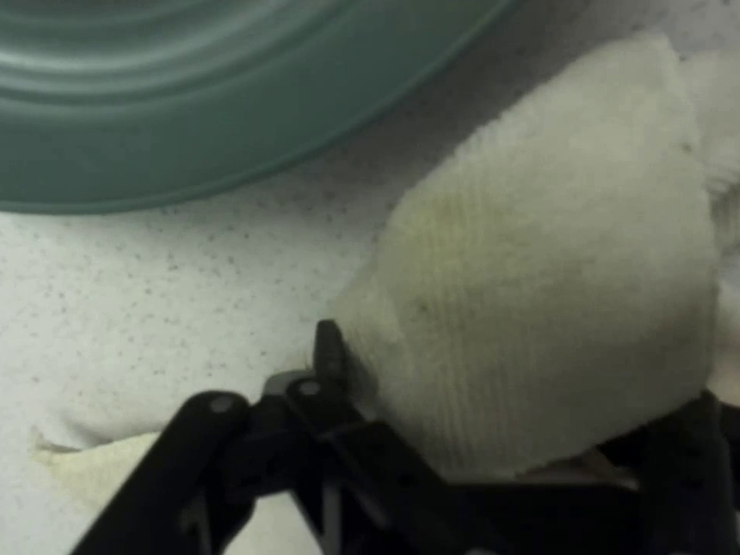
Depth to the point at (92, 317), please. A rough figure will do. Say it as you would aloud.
seven inches

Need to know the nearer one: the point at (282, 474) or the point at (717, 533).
the point at (717, 533)

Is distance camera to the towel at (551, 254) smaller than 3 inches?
no

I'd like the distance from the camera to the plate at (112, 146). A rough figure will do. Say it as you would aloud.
five inches

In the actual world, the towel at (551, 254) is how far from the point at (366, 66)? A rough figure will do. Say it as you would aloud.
two inches

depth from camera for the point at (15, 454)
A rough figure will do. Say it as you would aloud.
nine inches

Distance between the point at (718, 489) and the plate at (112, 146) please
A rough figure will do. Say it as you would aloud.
five inches

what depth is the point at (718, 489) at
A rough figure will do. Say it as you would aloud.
three inches

